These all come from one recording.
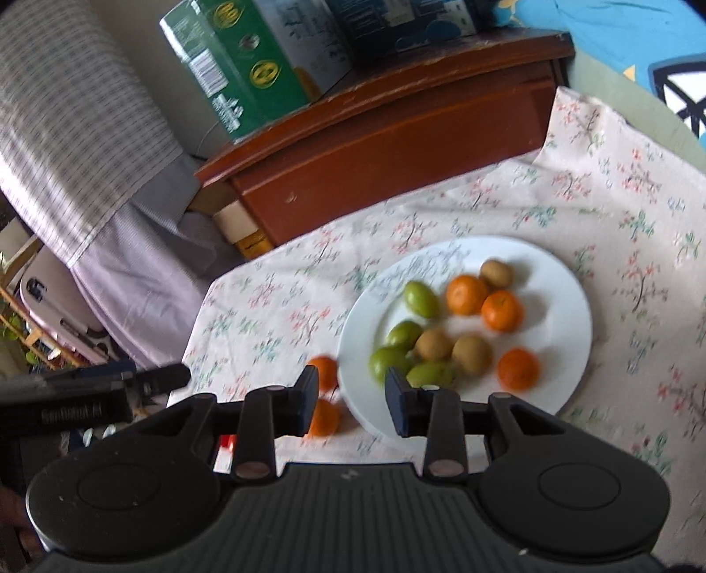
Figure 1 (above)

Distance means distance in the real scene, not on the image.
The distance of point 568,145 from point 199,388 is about 52 centimetres.
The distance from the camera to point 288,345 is 33 centimetres.
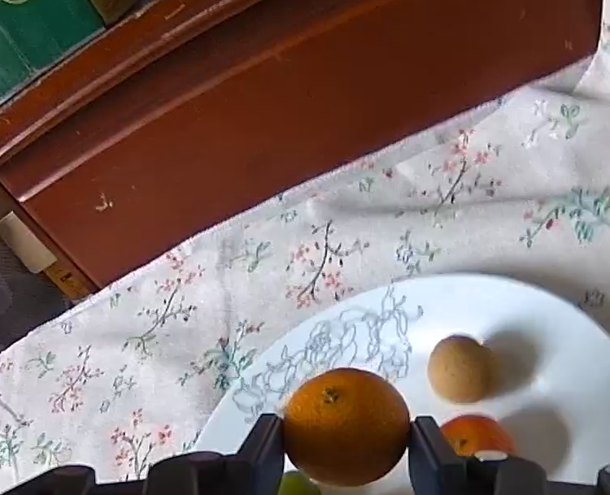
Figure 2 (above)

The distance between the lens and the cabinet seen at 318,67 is 34 centimetres.
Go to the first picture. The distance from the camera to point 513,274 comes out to 24 centimetres.
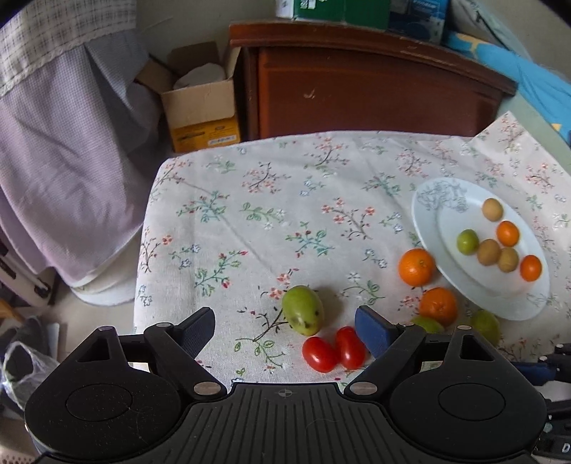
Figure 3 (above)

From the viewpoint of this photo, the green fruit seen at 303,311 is 17 centimetres away.
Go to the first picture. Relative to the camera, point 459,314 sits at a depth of 25 centimetres.
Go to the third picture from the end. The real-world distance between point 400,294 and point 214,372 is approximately 23 centimetres.
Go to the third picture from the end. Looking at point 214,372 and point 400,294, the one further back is point 214,372.
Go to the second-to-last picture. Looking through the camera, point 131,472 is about 31 centimetres away.
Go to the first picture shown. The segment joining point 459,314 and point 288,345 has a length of 18 centimetres.
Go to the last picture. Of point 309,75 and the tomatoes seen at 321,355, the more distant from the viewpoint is point 309,75.
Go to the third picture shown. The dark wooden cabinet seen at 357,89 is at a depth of 30 centimetres.
